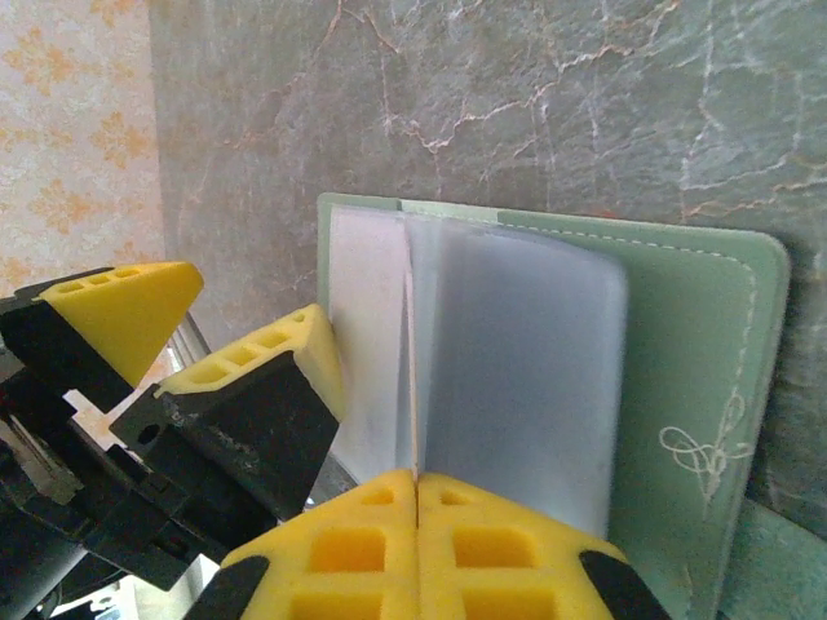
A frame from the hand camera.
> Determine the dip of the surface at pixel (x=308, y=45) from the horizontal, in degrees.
0 degrees
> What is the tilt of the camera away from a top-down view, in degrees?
56 degrees
